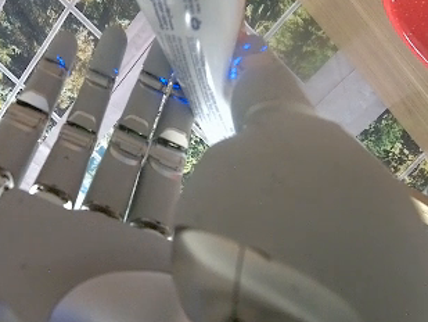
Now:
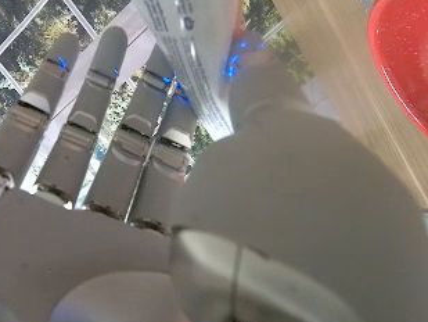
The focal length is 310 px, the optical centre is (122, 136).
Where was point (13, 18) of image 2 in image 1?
[33, 43]
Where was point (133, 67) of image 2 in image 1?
hidden
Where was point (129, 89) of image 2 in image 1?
hidden
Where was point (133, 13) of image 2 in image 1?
[142, 18]
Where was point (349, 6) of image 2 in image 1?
out of view
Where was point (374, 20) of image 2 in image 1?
out of view
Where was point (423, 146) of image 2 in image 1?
out of view
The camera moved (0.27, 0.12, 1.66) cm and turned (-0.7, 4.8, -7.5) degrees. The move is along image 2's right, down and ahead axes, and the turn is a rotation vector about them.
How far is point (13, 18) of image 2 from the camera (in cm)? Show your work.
In image 1: (33, 43)
Lens distortion: small, but non-square pixels can throw off triangulation
Depth by eye: about 63.1 cm
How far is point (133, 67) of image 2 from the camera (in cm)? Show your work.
In image 1: hidden, so can't triangulate
Depth by eye: about 62.9 cm
